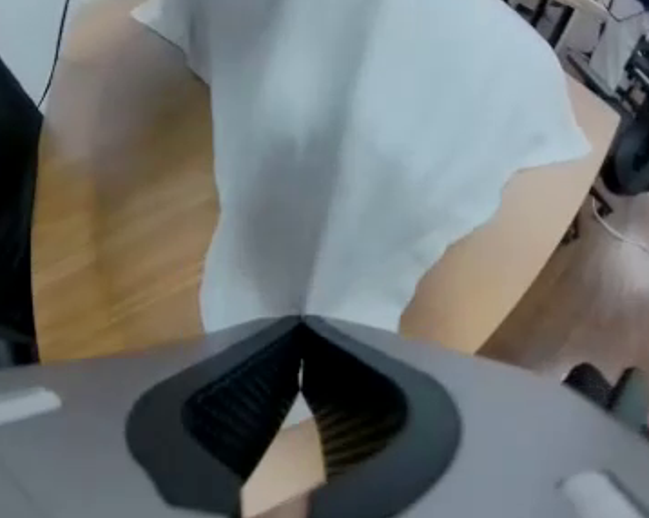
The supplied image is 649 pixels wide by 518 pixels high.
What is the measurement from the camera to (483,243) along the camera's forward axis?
0.212m

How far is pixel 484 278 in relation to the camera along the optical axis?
202 mm

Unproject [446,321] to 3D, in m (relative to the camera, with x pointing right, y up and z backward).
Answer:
(0.086, -0.047, -0.192)

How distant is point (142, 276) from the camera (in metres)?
0.199

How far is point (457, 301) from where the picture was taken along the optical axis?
19.7cm

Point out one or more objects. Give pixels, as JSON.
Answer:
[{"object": "cloth", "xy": [354, 102]}]

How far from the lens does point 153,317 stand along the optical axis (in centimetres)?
19.1

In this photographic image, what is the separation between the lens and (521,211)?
0.223 meters

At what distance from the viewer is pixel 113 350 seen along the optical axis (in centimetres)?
18.0

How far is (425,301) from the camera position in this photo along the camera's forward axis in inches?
7.84

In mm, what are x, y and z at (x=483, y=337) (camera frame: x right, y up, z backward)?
(112, -60, -187)
